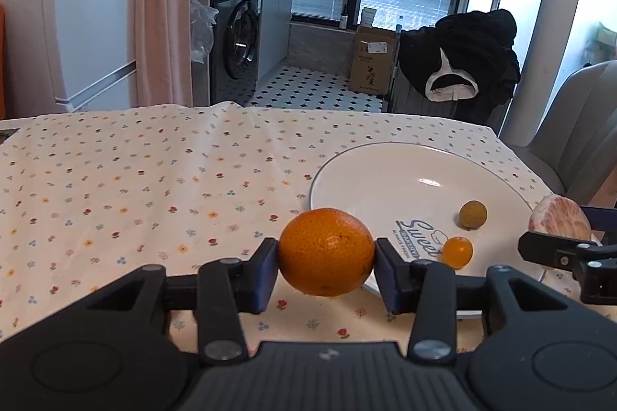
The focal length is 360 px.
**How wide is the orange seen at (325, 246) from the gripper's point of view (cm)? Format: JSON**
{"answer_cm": 3.8}

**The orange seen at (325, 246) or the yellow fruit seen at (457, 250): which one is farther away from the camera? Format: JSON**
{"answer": "yellow fruit"}

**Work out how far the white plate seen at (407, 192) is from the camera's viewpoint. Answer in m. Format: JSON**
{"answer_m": 0.338}

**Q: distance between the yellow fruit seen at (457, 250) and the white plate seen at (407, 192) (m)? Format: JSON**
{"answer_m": 0.088}

